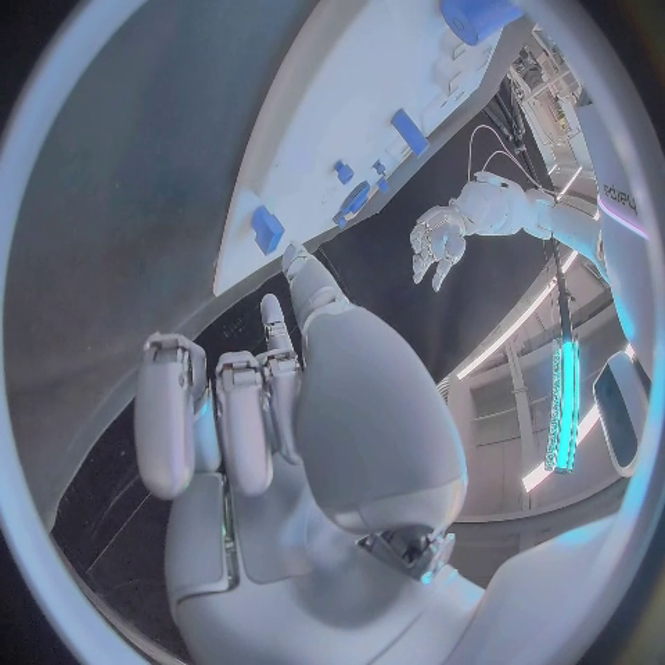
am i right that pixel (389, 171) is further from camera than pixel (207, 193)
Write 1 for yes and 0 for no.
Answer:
1
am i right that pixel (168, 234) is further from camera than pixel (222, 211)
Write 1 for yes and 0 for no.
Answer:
0
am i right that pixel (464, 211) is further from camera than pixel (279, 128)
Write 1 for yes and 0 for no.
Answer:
1
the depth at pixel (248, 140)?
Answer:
2.9 inches
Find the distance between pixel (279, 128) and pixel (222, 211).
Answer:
2.3 inches
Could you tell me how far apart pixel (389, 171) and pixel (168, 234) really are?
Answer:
15.6 inches
